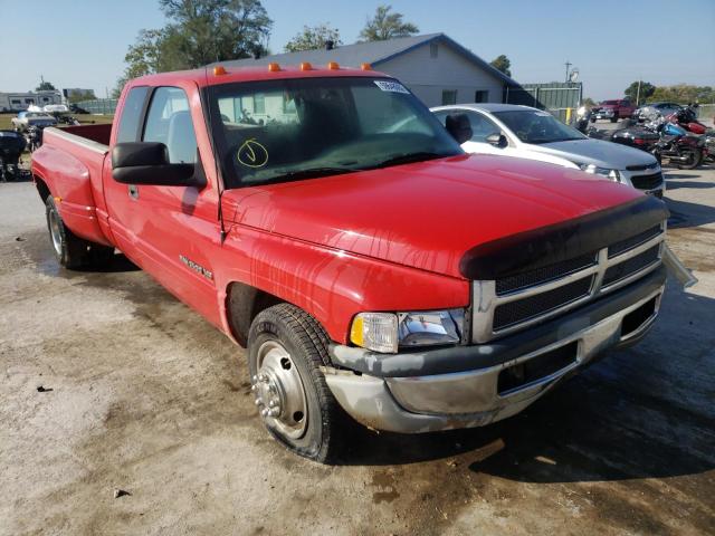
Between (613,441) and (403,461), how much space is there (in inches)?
44.5

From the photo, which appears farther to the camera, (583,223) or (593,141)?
(593,141)

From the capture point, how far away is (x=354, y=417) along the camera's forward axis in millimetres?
2383

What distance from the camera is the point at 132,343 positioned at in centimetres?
436

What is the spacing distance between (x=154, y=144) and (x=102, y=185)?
2050 millimetres

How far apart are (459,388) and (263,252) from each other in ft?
3.74

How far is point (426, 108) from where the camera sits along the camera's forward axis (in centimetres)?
405

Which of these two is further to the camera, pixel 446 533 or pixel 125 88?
pixel 125 88

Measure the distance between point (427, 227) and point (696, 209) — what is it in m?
8.90

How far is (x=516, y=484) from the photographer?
2.66m

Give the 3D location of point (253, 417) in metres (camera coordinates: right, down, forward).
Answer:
(-0.62, 0.88, 3.29)

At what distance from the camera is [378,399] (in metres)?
2.24

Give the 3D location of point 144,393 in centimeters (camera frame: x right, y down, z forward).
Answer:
(-137, 81, 359)

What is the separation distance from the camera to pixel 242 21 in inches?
2327

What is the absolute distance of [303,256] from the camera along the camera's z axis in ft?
8.17

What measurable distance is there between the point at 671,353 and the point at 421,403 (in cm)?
262

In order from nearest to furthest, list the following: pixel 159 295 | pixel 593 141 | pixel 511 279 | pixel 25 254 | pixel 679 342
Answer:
pixel 511 279
pixel 679 342
pixel 159 295
pixel 25 254
pixel 593 141

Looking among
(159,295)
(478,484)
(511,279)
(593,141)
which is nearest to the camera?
(511,279)

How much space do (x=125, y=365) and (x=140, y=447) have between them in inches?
43.1

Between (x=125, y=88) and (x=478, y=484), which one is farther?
(x=125, y=88)

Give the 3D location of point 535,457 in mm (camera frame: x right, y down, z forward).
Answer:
(912, 969, 2846)

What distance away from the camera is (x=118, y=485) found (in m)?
2.73

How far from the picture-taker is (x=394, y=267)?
2211 mm
